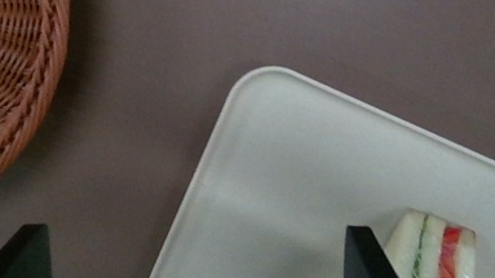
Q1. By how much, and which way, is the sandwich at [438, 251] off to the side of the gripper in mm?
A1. It's 140 millimeters to the right.

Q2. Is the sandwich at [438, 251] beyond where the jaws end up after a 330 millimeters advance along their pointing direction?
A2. No

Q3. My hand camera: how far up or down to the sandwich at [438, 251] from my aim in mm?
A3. Nudge it 86 millimeters down.

